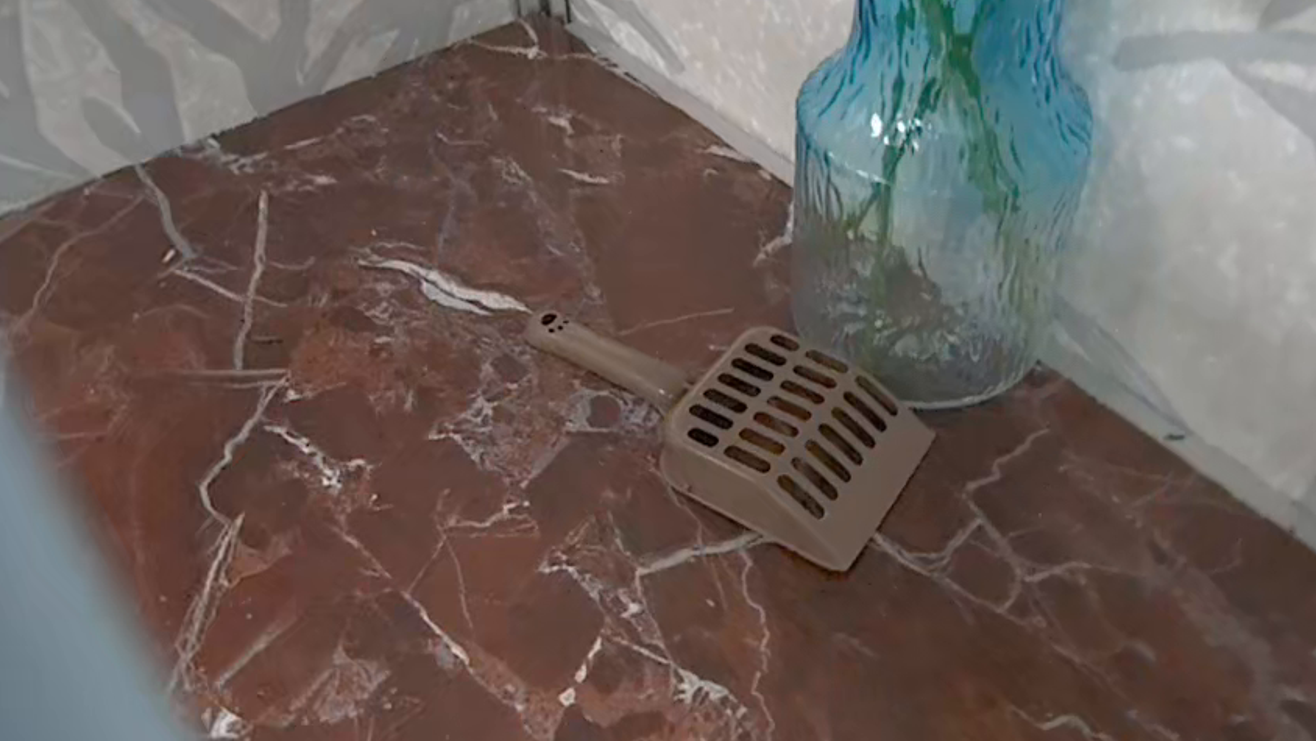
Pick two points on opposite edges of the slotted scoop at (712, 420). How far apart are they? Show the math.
True size: about 8.0 cm
Edges: (677, 488), (761, 328)
Apparent size = sqrt((761 - 677)^2 + (488 - 328)^2) = 181 px
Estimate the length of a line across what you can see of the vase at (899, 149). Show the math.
True size: about 11.7 cm
Edges: (797, 141), (1088, 164)
Apparent size = sqrt((1088 - 797)^2 + (164 - 141)^2) = 292 px
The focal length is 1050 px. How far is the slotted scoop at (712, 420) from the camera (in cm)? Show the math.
Distance from the camera = focal length * true size / apparent size = 1050 * 8.0 / 181 = 46.4 cm
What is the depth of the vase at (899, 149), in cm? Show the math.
Distance from the camera = focal length * true size / apparent size = 1050 * 11.7 / 292 = 42.1 cm
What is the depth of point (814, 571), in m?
0.41
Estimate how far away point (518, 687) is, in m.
0.38
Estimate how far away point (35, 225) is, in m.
0.58
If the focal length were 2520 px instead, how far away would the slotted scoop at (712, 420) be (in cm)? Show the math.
Distance from the camera = focal length * true size / apparent size = 2520 * 8.0 / 181 = 111.4 cm
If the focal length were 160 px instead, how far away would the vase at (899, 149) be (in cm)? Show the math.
Distance from the camera = focal length * true size / apparent size = 160 * 11.7 / 292 = 6.4 cm
